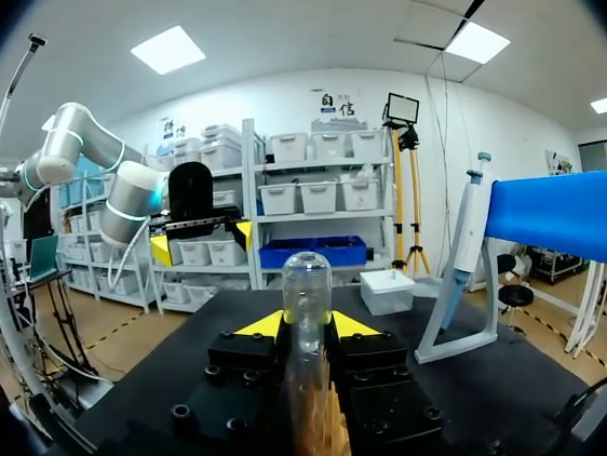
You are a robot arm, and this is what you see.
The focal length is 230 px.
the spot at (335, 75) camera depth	2187 mm.
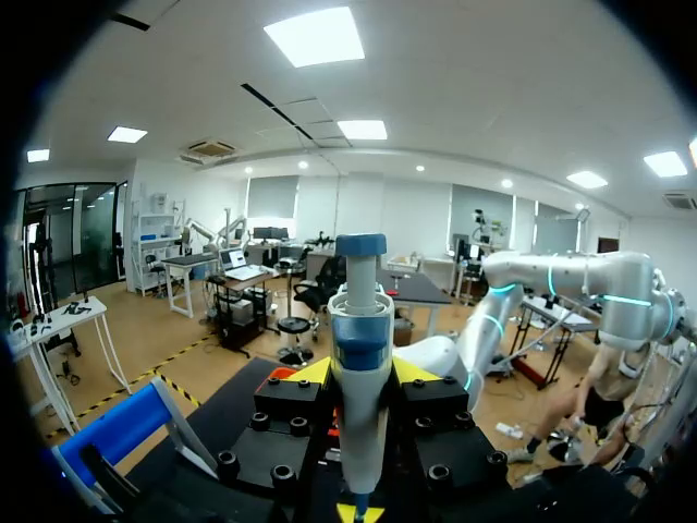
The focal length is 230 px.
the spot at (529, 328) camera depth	3020 mm.
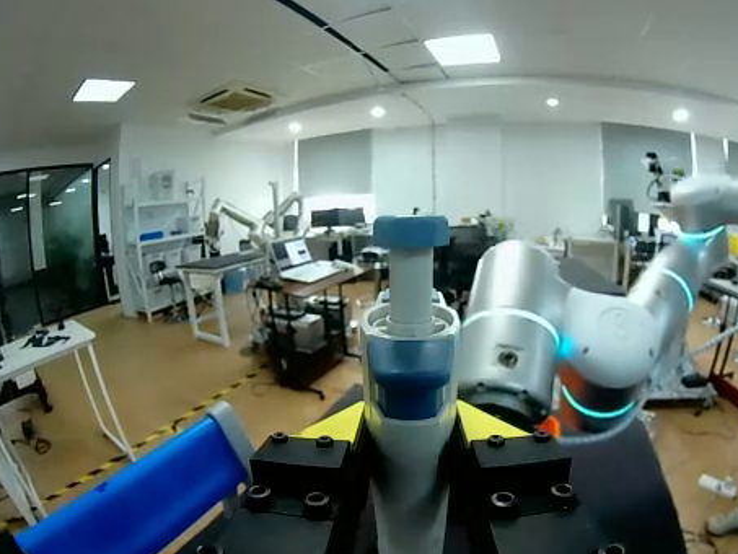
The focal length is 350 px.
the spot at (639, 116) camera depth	3233 mm.
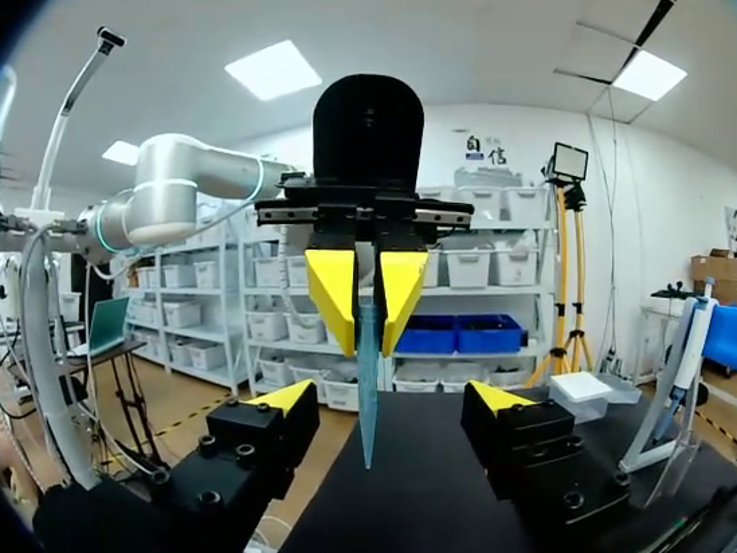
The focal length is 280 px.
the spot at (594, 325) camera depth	1886 mm.
